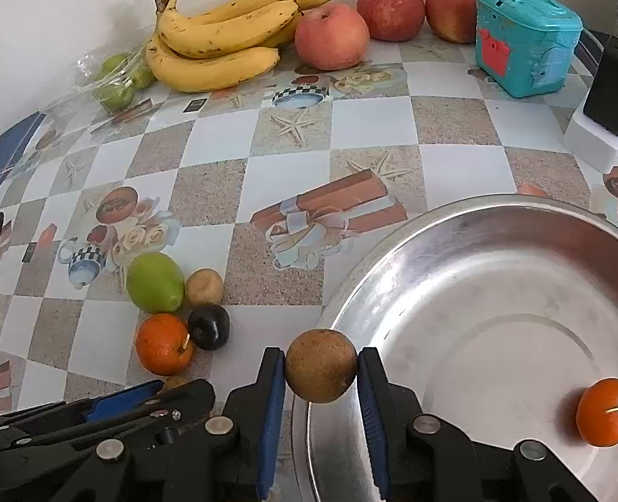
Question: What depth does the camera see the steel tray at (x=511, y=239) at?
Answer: 18.4cm

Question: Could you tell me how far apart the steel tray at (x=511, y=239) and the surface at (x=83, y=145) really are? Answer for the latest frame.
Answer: 45.3cm

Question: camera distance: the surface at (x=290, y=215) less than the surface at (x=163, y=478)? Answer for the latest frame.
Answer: No

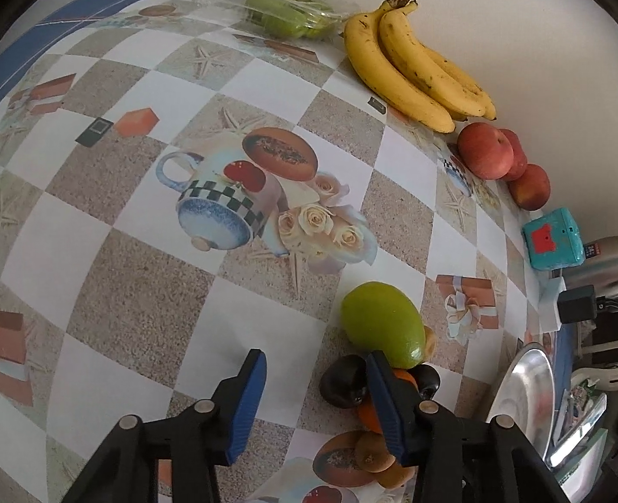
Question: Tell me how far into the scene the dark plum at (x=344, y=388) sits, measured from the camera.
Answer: 11.3cm

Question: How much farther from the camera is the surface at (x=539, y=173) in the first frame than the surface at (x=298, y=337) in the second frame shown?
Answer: 8.0cm

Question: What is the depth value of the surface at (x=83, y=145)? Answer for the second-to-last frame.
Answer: 36.4cm

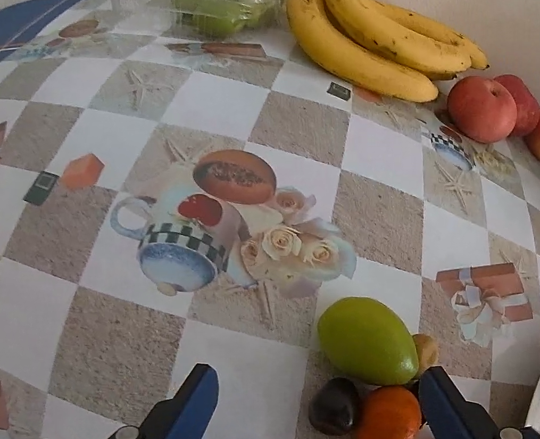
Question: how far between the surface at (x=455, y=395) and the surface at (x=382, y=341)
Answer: 5.7cm

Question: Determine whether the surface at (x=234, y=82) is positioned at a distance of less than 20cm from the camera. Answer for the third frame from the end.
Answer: No

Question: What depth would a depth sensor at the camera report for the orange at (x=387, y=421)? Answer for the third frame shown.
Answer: 11.7cm

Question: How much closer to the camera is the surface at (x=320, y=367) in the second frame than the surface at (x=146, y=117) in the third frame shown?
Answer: 8.4cm

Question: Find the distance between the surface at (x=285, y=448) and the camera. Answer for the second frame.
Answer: 11.2cm

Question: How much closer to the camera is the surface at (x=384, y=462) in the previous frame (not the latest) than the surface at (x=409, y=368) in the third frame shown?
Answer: 2.6cm

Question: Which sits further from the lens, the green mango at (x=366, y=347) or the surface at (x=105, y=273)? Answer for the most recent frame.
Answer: The surface at (x=105, y=273)

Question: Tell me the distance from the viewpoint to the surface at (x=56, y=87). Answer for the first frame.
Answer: 47.8cm

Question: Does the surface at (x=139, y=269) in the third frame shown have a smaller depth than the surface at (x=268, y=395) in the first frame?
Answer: No

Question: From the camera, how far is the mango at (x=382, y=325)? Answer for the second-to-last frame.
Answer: 12.3cm

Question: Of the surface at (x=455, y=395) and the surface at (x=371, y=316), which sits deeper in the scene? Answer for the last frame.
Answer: The surface at (x=371, y=316)

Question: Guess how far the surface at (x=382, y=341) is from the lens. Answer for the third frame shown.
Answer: 13.4cm

